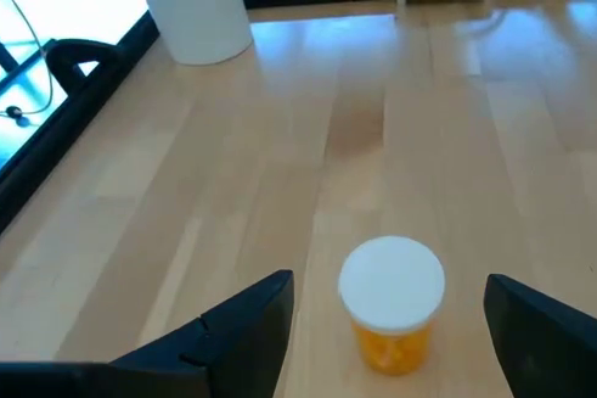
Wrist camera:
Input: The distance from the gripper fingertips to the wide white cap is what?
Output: About 2.4 inches.
